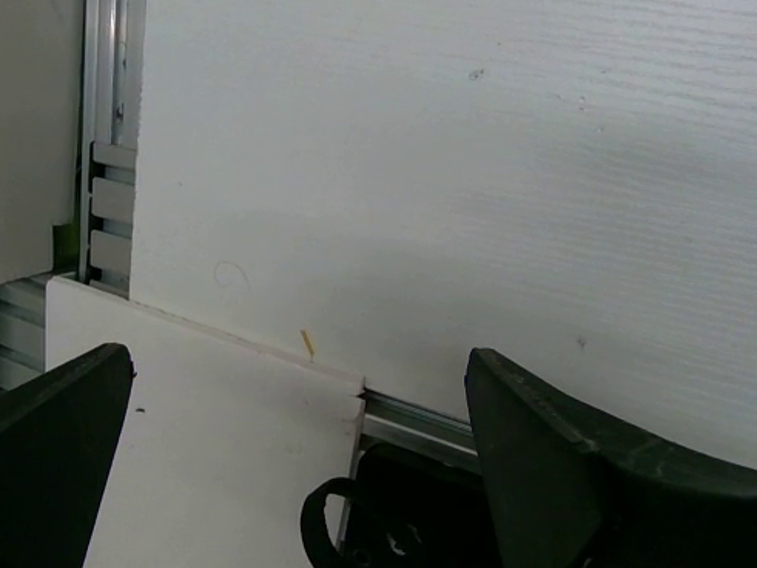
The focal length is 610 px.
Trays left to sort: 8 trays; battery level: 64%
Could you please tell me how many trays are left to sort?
8 trays

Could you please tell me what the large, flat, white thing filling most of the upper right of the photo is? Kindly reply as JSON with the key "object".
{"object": "white board or panel"}

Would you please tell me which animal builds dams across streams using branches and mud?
The beaver

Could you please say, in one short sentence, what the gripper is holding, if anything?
The gripper isn't holding anything.

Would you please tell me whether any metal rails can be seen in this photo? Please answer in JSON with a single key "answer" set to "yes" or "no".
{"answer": "yes"}

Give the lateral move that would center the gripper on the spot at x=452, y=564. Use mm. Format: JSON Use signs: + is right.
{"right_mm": 64}

